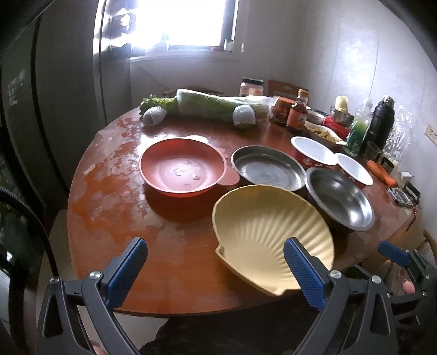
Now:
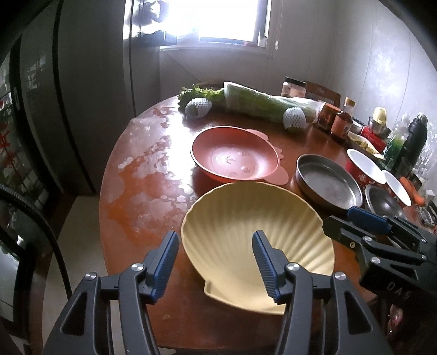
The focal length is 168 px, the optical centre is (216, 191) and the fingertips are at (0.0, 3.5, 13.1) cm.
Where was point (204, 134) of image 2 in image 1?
[149, 150]
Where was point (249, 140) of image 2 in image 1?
[194, 148]
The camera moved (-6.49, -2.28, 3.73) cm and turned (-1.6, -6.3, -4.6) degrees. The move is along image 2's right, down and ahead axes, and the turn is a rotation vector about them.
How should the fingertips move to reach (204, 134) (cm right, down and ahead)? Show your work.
Same point in image 1: (149, 150)
Lens distortion: too large to triangulate
Depth ≈ 27.4 cm
Right of the camera ≈ -2.2 cm
Down from the camera ≈ -9.6 cm
Offset = (right, down, depth) − fingertips = (-2.2, -9.6, 27.4) − (0.0, 3.5, 13.1) = (-2.2, -13.1, 14.3) cm
Between the fingers? no
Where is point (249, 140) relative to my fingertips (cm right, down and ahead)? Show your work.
Same point in image 1: (194, 148)
Lens distortion: too large to triangulate
Depth ≈ 29.2 cm
Right of the camera ≈ 6.0 cm
Down from the camera ≈ -9.1 cm
Offset = (right, down, depth) − fingertips = (6.0, -9.1, 29.2) − (0.0, 3.5, 13.1) = (6.0, -12.6, 16.1) cm
Between the fingers? no
